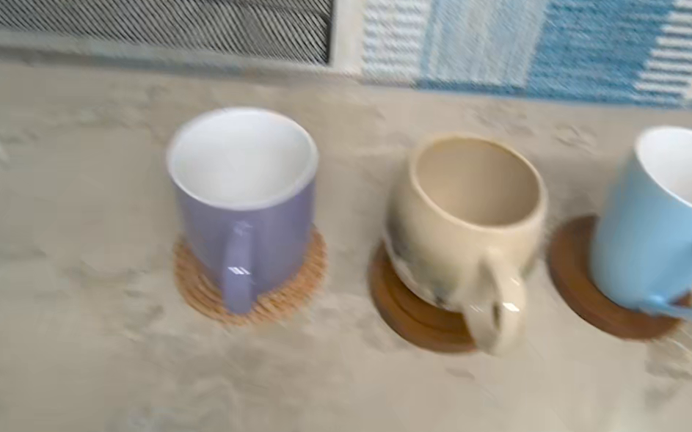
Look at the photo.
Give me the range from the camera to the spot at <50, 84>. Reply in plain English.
The depth of the spot at <50, 84> is 50.0cm.

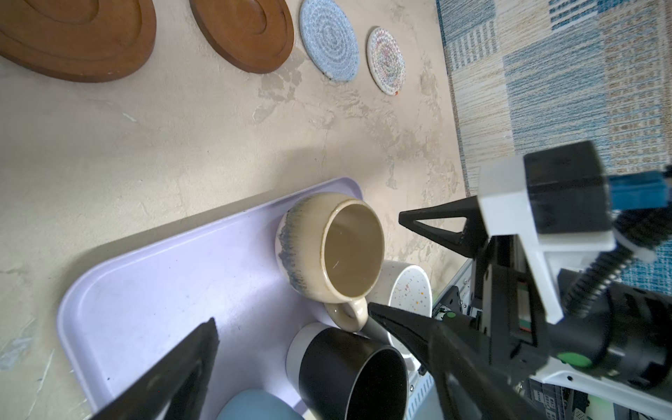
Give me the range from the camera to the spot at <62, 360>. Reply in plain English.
The depth of the spot at <62, 360> is 15.9cm.

